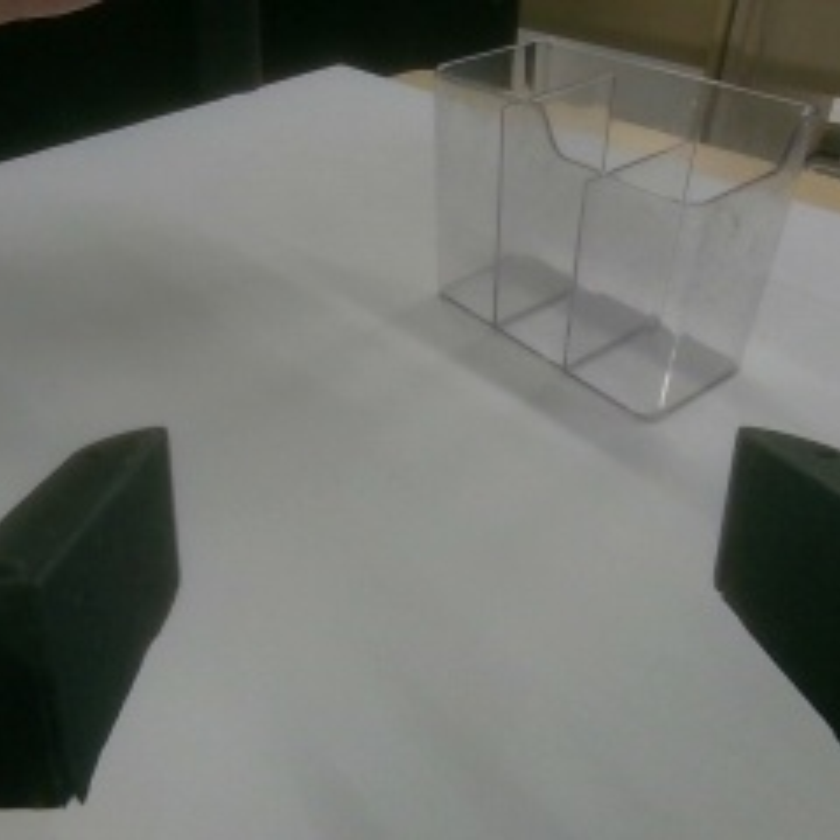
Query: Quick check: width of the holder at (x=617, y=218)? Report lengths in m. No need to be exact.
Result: 0.14
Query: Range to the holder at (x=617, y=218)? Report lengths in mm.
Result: 250
